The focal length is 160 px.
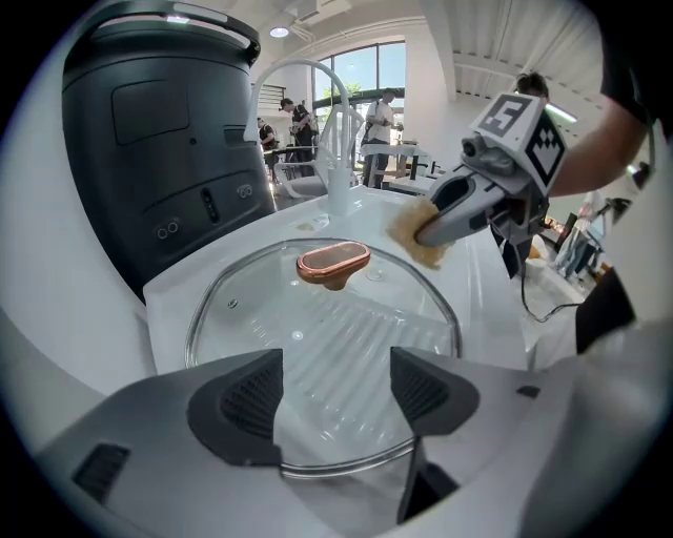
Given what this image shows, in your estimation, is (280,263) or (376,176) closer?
(280,263)

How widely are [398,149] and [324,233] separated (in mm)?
1782

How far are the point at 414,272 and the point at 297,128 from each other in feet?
10.75

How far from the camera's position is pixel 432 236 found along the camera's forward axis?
15.4 centimetres

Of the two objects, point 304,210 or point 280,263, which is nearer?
point 280,263

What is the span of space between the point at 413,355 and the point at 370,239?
13.36 inches

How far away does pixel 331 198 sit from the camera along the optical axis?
0.39m

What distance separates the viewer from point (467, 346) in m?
0.14

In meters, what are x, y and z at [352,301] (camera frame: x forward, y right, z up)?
(0.236, 0.022, -0.050)

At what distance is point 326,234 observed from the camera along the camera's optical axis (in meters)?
0.35

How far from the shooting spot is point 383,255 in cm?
29.6

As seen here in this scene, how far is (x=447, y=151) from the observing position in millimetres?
2967

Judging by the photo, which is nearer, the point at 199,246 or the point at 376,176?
the point at 199,246

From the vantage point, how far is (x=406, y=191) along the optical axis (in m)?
0.83

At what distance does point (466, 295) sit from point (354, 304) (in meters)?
0.17

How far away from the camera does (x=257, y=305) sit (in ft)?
0.72

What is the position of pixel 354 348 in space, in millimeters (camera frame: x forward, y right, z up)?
(173, 20, -94)
